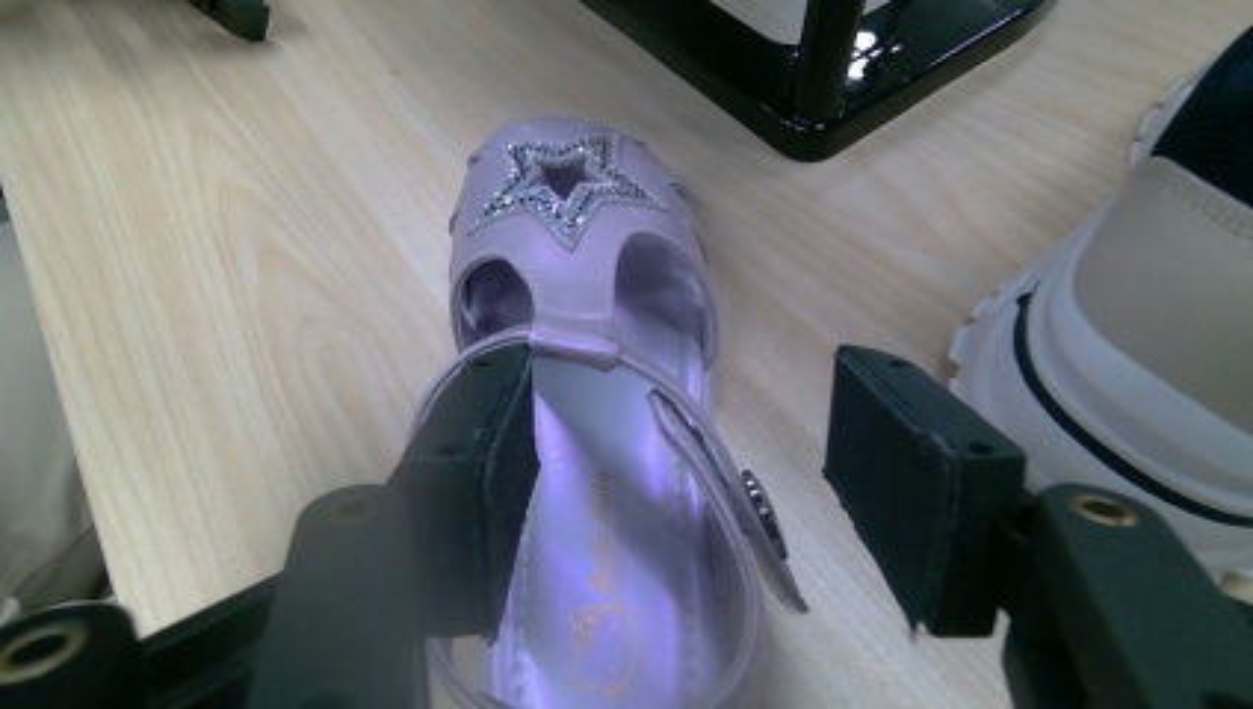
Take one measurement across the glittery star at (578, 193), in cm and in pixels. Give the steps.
Physical span ≈ 3.8 cm
Endpoints: (489, 201), (642, 188)
Span in pixels = √((642 − 489)² + (201 − 188)²) = 154 px
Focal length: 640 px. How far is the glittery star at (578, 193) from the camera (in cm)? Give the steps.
Depth = focal length × physical span / span in pixels = 640 × 3.8 / 154 = 15.8 cm
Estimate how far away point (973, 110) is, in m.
0.226
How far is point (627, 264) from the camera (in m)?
0.183
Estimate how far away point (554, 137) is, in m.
0.174
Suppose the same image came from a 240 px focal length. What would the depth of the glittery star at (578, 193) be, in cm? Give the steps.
Depth = focal length × physical span / span in pixels = 240 × 3.8 / 154 = 5.9 cm
